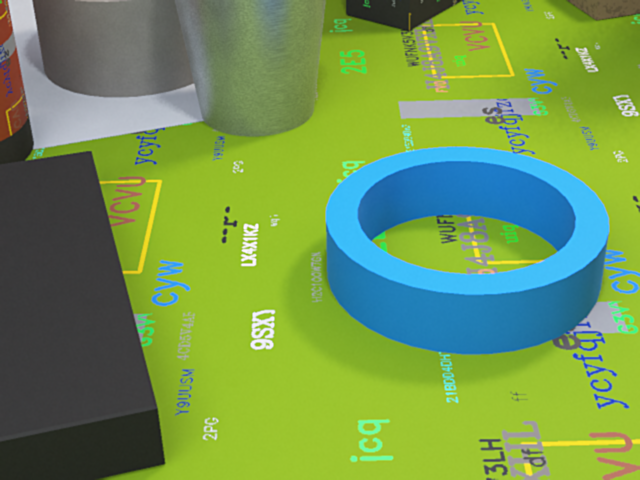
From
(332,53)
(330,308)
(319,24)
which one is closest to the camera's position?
(330,308)

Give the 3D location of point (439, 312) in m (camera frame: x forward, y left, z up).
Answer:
(0.351, -0.038, -0.023)

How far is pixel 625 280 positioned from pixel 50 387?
20.3 cm

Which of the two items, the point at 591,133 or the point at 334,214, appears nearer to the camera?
the point at 334,214

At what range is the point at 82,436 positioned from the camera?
0.305 meters

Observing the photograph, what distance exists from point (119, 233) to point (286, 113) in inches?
4.06

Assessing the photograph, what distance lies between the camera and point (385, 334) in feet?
1.203

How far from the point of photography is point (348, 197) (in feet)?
1.304

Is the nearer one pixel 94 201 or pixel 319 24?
pixel 94 201

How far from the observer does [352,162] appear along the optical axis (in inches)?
18.47

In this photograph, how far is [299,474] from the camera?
1.033 feet

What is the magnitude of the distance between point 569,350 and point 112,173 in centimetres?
21.0

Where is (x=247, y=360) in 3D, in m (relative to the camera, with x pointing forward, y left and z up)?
(0.359, 0.024, -0.039)

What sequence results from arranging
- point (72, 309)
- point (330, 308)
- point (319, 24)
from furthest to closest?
1. point (319, 24)
2. point (330, 308)
3. point (72, 309)

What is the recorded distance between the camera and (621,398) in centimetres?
33.9

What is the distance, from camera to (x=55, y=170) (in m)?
0.422

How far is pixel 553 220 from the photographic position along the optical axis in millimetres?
406

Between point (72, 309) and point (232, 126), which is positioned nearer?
point (72, 309)

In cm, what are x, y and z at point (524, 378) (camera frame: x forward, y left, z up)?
(34.8, -6.5, -4.4)

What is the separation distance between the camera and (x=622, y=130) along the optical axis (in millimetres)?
488

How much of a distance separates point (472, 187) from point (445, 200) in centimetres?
1.2

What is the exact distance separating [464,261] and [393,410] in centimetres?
8.6

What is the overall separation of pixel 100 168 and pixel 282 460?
196 mm
